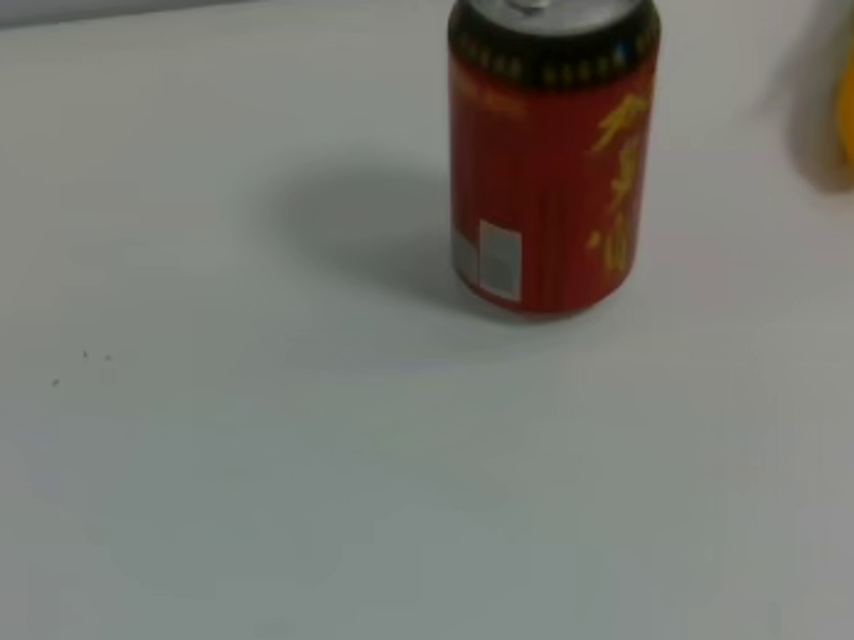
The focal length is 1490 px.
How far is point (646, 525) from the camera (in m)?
0.449
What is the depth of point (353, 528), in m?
0.453
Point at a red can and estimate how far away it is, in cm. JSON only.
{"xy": [550, 124], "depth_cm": 43.8}
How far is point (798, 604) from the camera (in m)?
0.429
